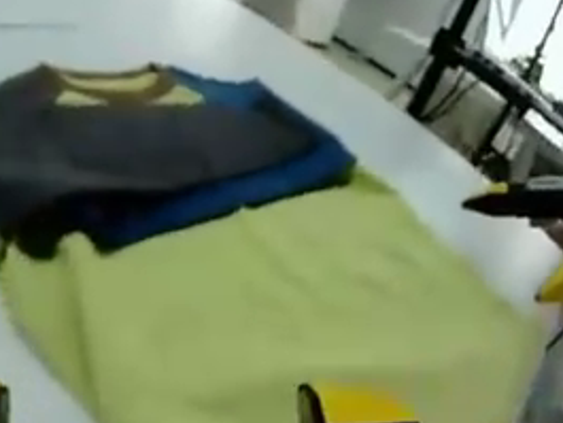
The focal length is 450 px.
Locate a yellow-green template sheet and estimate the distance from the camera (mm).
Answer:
[302,336], 228 mm

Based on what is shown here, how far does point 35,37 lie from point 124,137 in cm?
20.4

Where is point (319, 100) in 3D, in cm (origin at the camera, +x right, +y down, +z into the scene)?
(5.1, -13.4, 54.5)

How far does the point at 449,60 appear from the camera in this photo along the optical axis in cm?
80.4

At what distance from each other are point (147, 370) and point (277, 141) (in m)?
0.25

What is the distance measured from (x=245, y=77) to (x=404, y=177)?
0.689 feet

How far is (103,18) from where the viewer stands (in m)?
0.50

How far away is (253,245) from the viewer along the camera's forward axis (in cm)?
27.2

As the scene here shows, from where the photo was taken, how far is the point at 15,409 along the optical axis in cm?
13.4

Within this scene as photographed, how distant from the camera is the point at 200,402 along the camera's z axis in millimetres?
172

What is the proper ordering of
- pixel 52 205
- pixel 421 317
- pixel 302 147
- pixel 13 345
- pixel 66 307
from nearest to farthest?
pixel 13 345, pixel 66 307, pixel 52 205, pixel 421 317, pixel 302 147

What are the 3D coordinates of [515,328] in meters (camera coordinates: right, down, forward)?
(0.201, 0.093, 0.332)

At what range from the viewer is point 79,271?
19.4 centimetres

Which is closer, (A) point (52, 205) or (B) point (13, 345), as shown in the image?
(B) point (13, 345)

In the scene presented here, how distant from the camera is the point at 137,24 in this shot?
524 millimetres

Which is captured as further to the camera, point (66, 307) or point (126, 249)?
point (126, 249)

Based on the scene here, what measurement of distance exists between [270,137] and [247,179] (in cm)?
7.9

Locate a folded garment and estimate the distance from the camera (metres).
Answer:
(124,141), 0.293 metres

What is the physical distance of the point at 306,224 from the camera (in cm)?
31.6
